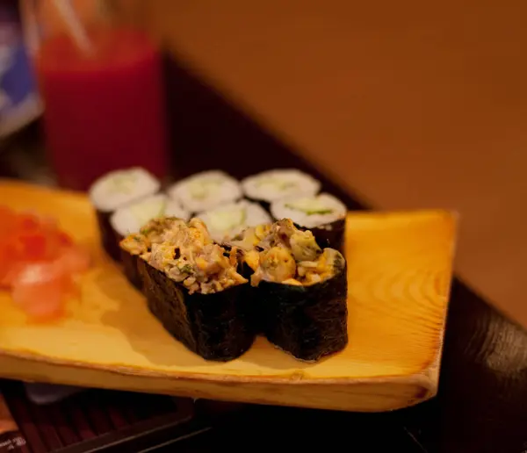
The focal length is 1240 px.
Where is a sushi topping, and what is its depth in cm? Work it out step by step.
Pixel: (192, 257)
Edges: (128, 236), (247, 281)
Size in pixels = sqrt((247 - 128)^2 + (281 - 236)^2) = 127 px
Physical size: about 4.3 cm
Depth = focal length * physical size / size in pixels = 1240 * 4.3 / 127 = 42.0 cm
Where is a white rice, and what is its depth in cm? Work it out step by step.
Pixel: (279, 184)
Edges: (241, 187), (320, 183)
Size in pixels = sqrt((320 - 241)^2 + (187 - 183)^2) = 79 px
Physical size: about 3.2 cm
Depth = focal length * physical size / size in pixels = 1240 * 3.2 / 79 = 50.2 cm
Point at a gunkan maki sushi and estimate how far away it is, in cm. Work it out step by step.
Pixel: (197, 291)
Edges: (163, 231), (234, 357)
Size in pixels = sqrt((234 - 163)^2 + (357 - 231)^2) = 145 px
Physical size: about 4.9 cm
Depth = focal length * physical size / size in pixels = 1240 * 4.9 / 145 = 41.9 cm
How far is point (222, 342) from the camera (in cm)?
42.0
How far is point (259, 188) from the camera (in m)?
0.497
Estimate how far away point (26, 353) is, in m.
0.433
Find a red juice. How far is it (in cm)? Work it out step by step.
Pixel: (102, 106)
Edges: (98, 29), (105, 171)
Size in pixels = sqrt((105 - 98)^2 + (171 - 29)^2) = 142 px
Physical size: about 6.8 cm
Depth = focal length * physical size / size in pixels = 1240 * 6.8 / 142 = 59.4 cm
